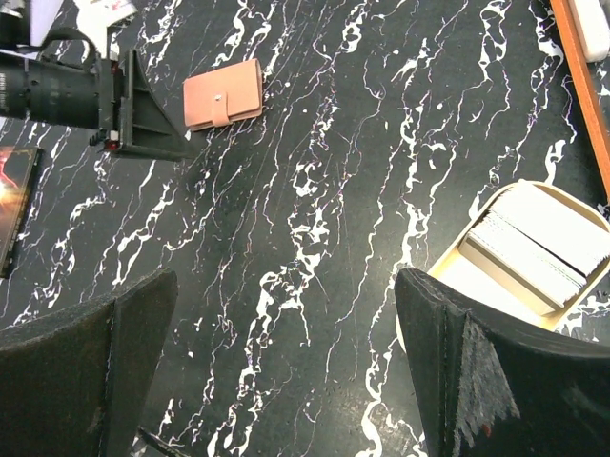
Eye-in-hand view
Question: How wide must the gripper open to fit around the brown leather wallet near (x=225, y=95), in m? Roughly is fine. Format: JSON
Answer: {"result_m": 0.07}

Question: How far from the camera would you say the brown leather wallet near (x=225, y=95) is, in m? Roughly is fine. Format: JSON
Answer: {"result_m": 0.47}

